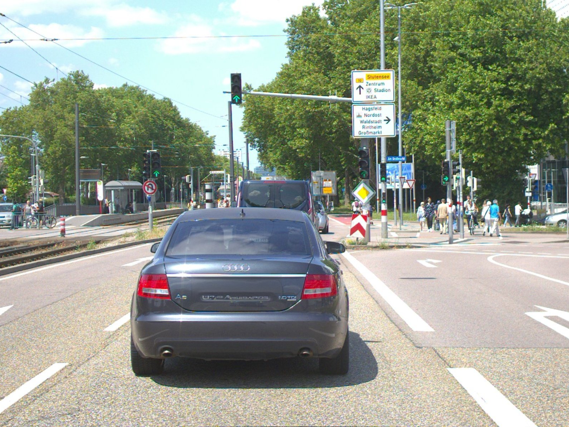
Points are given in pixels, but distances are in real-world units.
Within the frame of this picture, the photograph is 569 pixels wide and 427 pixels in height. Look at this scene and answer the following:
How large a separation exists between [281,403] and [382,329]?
18.0ft

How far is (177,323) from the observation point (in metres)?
9.30

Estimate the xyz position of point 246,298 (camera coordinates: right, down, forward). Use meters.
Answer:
(-0.29, 0.64, 9.33)

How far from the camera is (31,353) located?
38.9 feet

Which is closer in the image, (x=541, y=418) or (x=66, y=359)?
(x=541, y=418)

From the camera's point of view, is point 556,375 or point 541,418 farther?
point 556,375

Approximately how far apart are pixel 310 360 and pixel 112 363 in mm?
2691

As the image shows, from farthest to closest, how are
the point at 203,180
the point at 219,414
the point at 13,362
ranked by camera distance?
the point at 203,180, the point at 13,362, the point at 219,414

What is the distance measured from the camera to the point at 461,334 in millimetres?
13644

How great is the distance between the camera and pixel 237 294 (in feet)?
30.6

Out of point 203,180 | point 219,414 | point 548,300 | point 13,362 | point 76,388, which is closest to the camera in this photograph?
point 219,414

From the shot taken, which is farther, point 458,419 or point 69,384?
point 69,384

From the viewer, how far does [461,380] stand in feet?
33.5

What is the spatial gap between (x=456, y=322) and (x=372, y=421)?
268 inches

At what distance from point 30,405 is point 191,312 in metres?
1.36

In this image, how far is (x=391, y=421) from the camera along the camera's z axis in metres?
8.68

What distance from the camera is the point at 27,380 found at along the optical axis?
1007cm

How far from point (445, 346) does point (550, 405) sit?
11.6ft

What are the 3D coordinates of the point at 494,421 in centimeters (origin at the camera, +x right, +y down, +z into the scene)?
(144, 142, 837)

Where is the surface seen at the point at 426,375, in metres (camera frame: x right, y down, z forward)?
(1.22, 1.38, 10.44)

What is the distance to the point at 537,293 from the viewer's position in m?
19.8

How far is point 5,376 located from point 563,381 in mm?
4685

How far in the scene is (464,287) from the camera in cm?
2078
